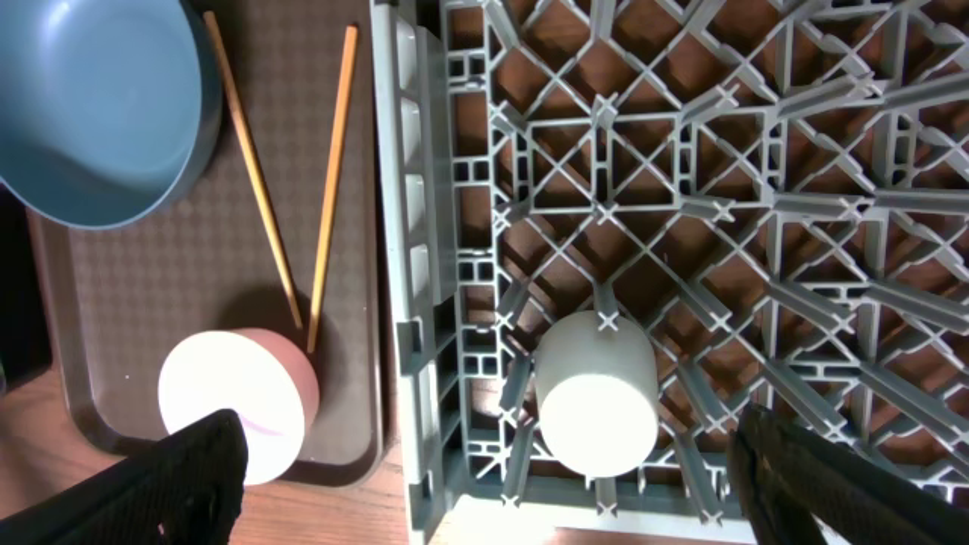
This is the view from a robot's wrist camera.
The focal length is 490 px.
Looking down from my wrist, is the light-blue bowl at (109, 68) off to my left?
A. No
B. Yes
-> B. Yes
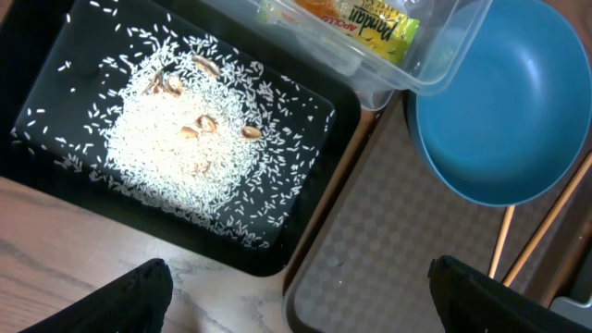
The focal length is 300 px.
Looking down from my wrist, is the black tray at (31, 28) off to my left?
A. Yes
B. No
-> A. Yes
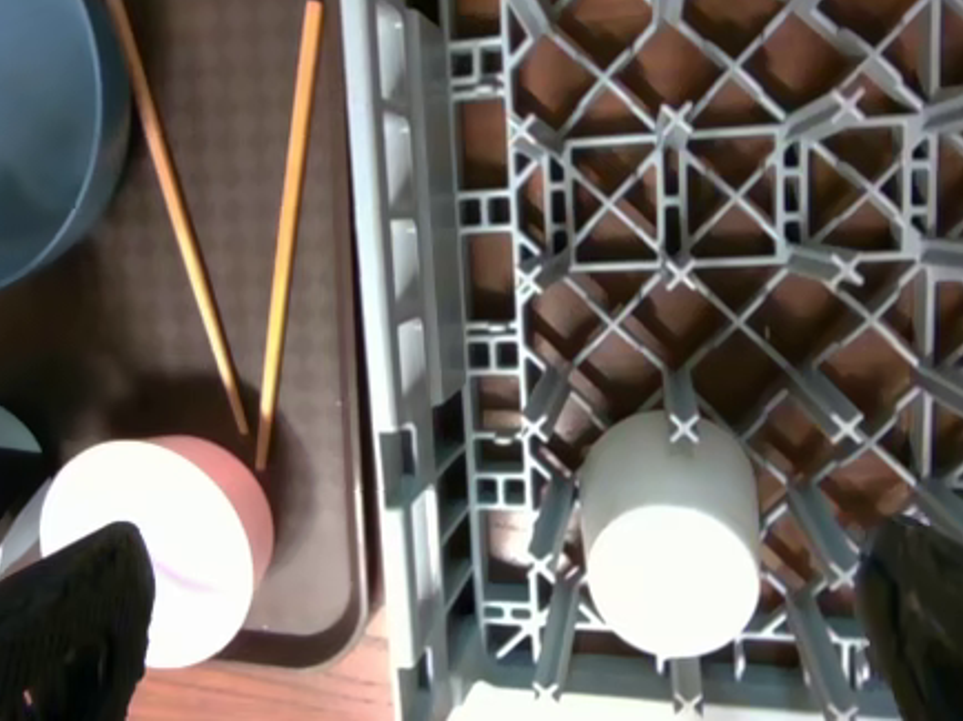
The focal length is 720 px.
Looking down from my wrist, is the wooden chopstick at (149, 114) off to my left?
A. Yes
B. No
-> A. Yes
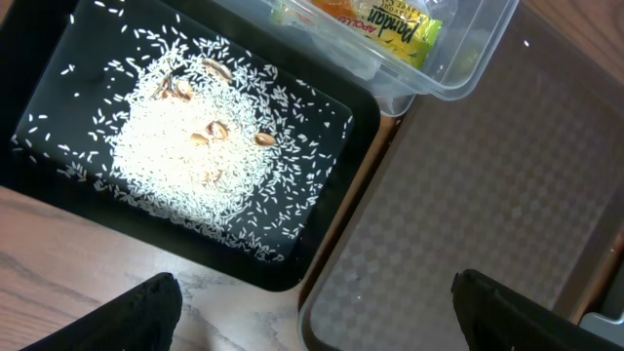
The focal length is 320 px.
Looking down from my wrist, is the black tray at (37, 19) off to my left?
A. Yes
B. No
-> A. Yes
